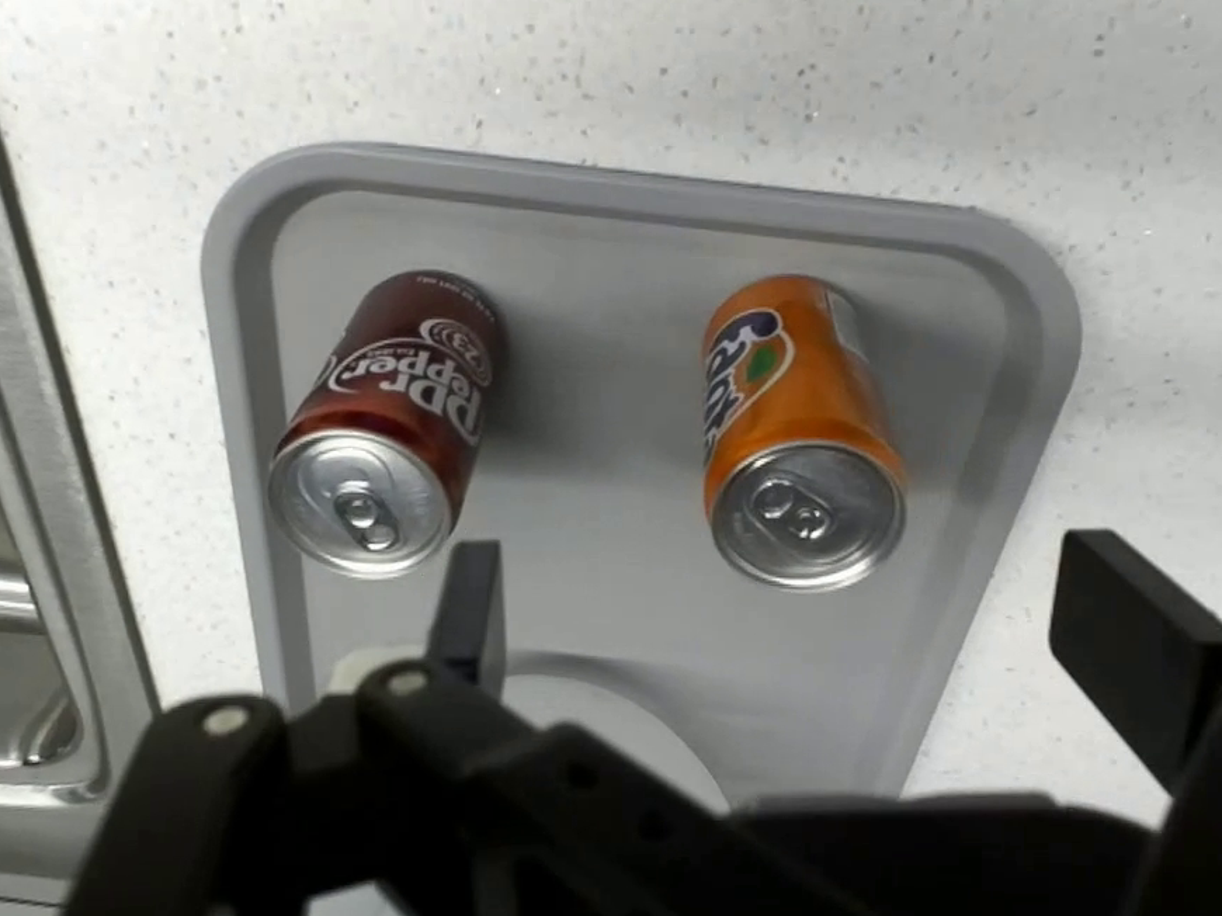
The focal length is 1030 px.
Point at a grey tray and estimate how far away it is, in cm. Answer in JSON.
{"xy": [792, 680], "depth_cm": 46.8}
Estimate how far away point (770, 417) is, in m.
0.285
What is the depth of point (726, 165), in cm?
33.9
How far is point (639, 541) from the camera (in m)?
0.431
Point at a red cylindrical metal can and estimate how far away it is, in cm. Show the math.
Location: (374, 460)
Opposite edges: (316, 382), (473, 461)
Apparent span = sqrt((473 - 316)^2 + (461 - 382)^2) = 176 px
True span ≈ 5.2 cm
Depth = focal length * true span / apparent span = 1030 * 5.2 / 176 = 30.4 cm
